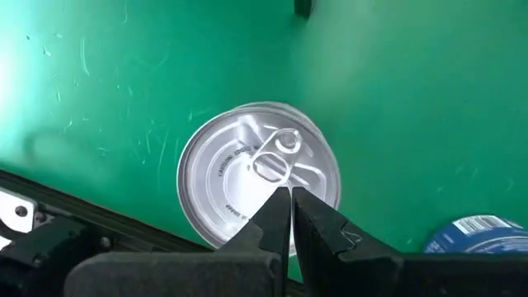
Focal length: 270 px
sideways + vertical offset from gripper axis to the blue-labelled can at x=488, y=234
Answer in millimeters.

right: 134 millimeters, down: 54 millimeters

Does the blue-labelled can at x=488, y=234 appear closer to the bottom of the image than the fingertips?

yes

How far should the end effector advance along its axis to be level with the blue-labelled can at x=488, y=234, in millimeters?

roughly 47 millimeters

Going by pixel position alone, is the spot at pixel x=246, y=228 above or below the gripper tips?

below

